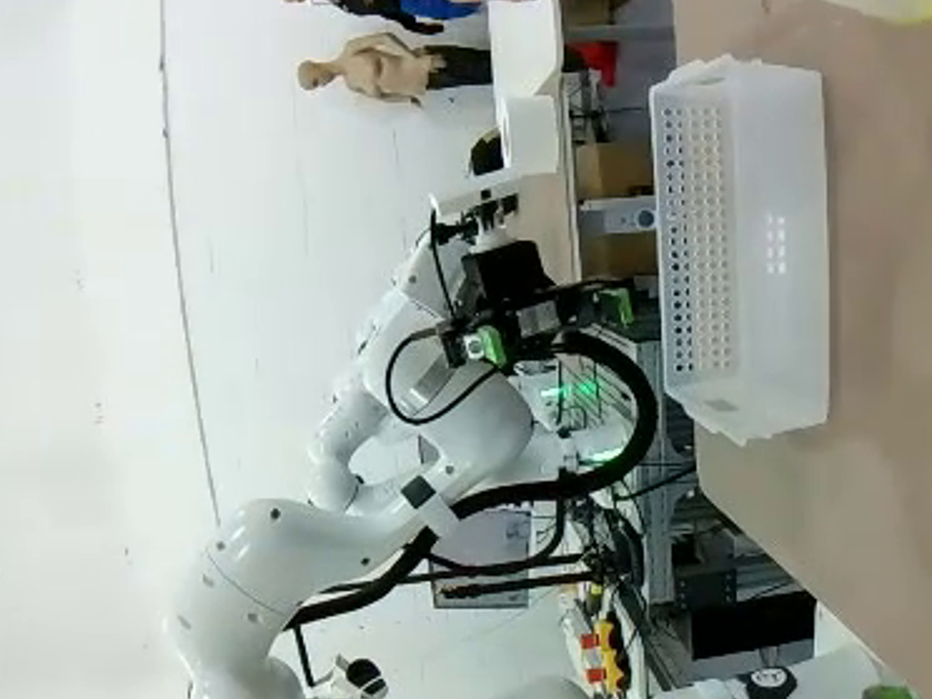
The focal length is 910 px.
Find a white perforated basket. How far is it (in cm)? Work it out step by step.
Position in the image: (742, 169)
Opposite edges: (735, 60), (752, 438)
Size in the image = √((752 - 735)² + (438 - 60)²) = 378 px
True size ≈ 27.8 cm
Depth = focal length · true size / size in the image = 910 · 27.8 / 378 = 66.9 cm
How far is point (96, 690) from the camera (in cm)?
422.6
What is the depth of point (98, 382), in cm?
396.5
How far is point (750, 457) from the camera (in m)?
0.861
